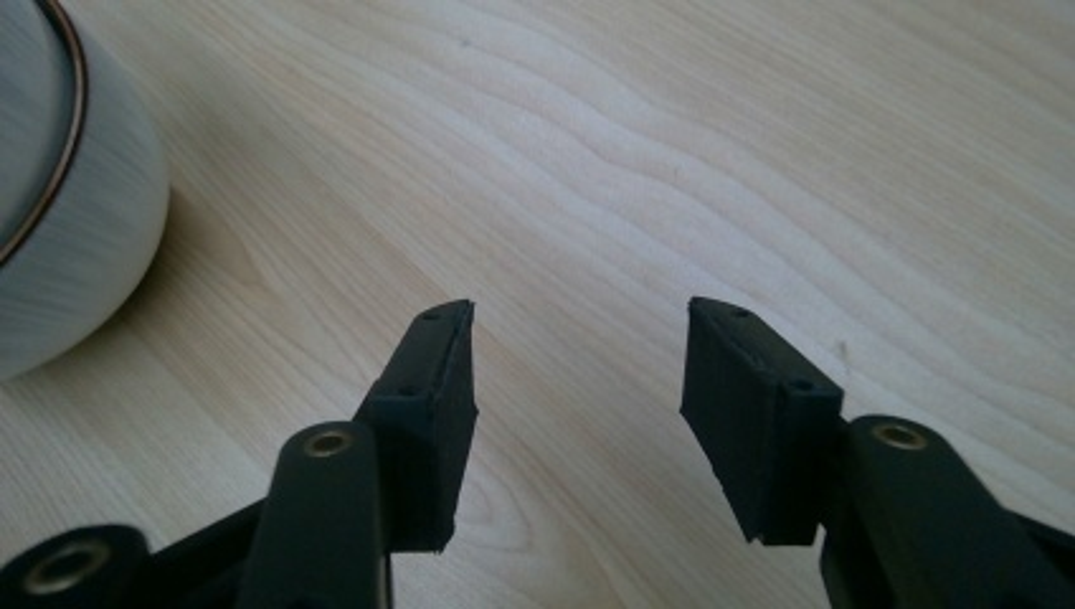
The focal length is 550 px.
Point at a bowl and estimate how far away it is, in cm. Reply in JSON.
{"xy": [84, 229], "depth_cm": 13.3}
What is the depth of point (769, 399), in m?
0.071
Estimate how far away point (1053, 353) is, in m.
0.168
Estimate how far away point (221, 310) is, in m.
0.183
